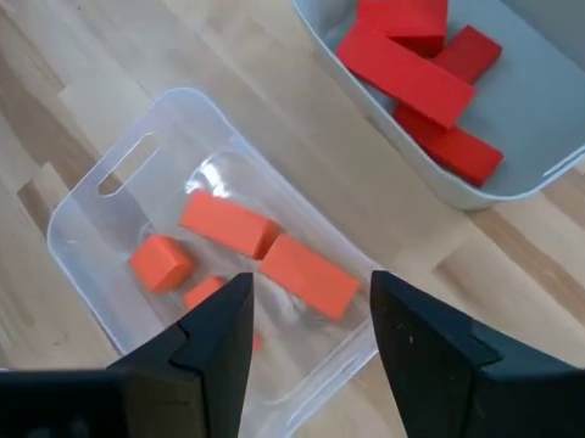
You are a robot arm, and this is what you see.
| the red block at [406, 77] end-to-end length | 9.1 cm |
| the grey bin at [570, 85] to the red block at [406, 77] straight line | 11.7 cm |
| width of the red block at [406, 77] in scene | 3.1 cm |
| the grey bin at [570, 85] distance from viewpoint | 26.8 cm |
